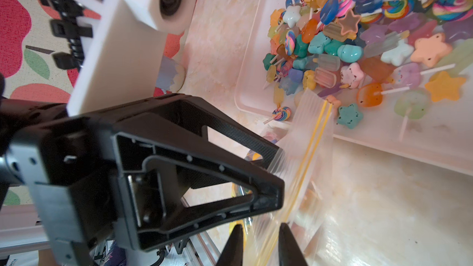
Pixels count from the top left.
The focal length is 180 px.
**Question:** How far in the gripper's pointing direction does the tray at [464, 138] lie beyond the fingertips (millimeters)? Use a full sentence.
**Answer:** In the pointing direction, the distance still to close between the jaws and the tray at [464, 138] is 54mm.

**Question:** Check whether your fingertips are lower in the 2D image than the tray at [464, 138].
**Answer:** Yes.

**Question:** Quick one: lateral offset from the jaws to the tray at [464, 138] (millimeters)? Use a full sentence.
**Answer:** The lateral shift required before the jaws line up with the tray at [464, 138] is 146mm to the right.

